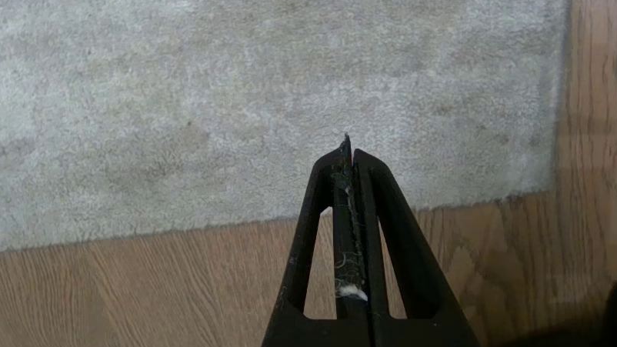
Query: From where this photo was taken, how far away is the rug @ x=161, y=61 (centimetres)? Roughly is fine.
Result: 45
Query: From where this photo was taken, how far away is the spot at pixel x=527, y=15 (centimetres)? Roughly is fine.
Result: 42
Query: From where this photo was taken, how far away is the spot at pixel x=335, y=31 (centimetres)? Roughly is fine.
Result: 43
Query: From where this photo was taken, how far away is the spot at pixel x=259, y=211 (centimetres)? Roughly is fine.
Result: 50
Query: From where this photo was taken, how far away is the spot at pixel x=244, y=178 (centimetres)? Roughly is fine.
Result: 49
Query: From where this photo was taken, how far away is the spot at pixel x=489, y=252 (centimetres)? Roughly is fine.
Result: 52
